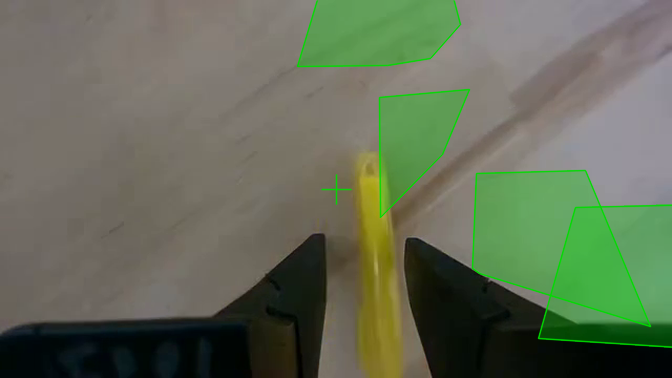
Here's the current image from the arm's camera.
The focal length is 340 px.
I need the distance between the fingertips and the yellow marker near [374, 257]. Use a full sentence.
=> The gap from the gripper tips to the yellow marker near [374, 257] is around 3 millimeters.
